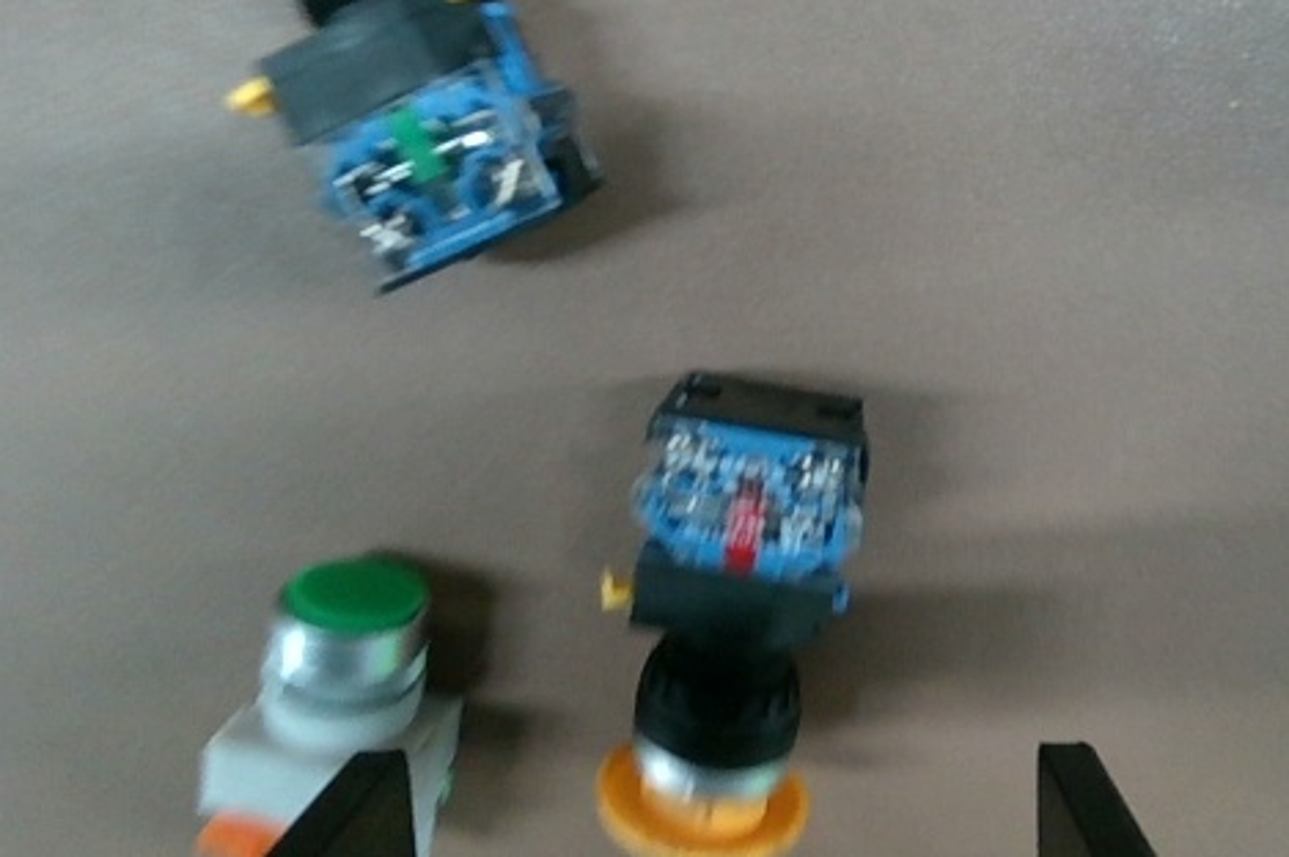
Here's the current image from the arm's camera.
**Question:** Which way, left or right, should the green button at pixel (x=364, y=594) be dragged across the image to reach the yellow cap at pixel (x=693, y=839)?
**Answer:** right

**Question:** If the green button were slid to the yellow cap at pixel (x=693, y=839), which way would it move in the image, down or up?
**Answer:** down

